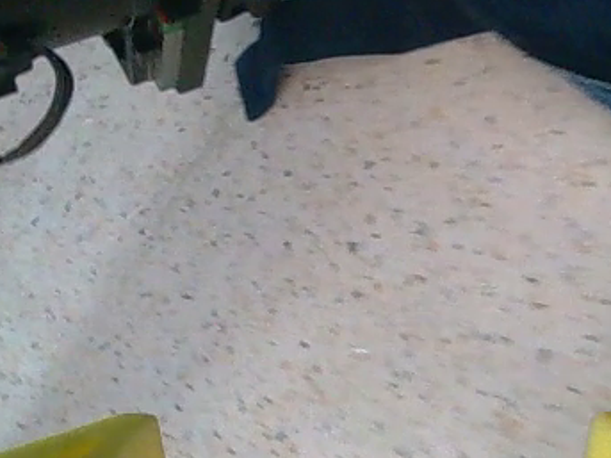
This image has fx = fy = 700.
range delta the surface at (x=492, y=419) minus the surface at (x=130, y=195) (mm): -101
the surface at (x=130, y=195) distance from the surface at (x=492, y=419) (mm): 181
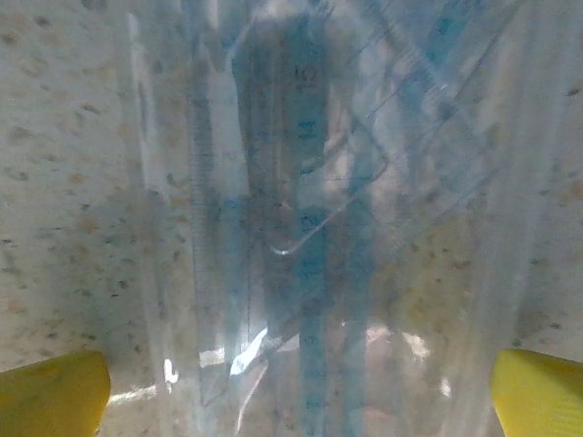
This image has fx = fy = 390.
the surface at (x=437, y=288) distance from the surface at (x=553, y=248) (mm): 30
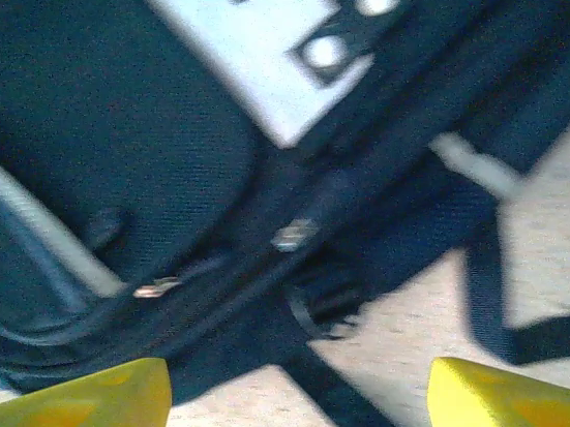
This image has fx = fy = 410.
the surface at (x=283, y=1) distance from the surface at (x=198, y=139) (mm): 79
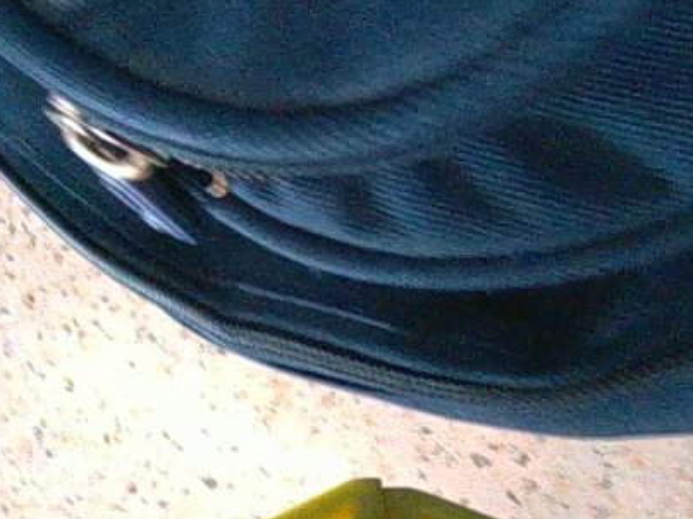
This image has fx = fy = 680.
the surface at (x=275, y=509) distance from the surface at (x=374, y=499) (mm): 100
